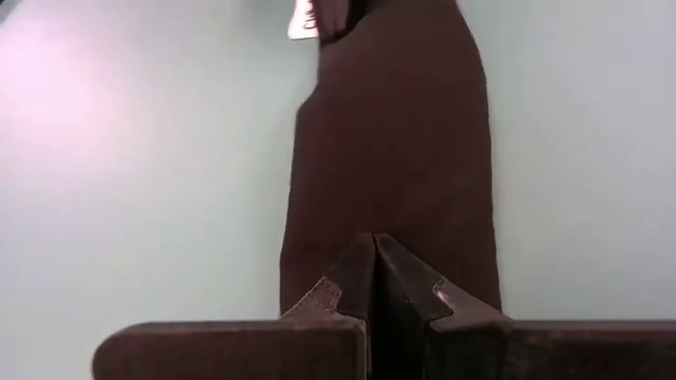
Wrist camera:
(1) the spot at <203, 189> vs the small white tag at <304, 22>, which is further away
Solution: the small white tag at <304, 22>
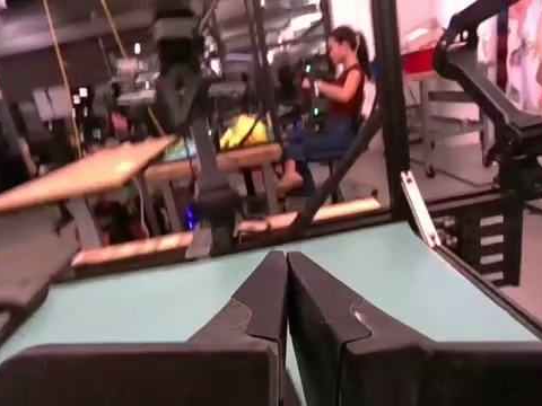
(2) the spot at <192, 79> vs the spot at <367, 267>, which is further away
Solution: the spot at <367, 267>
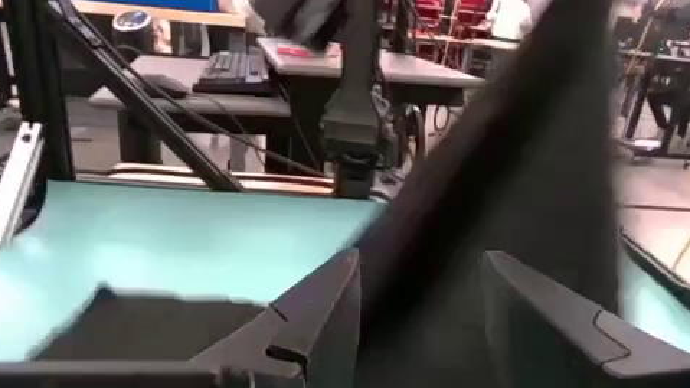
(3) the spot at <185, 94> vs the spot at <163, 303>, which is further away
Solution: the spot at <185, 94>
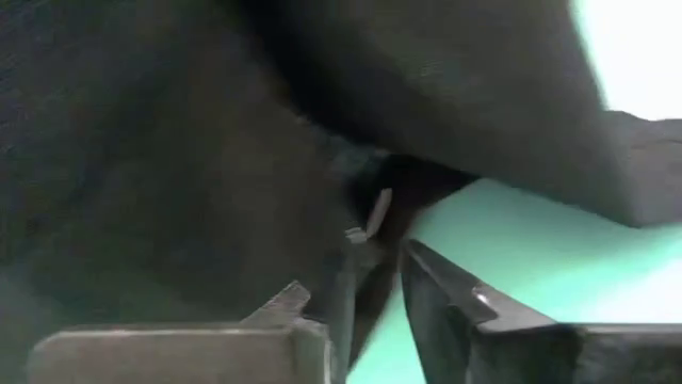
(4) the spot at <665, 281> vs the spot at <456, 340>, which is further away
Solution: the spot at <665, 281>
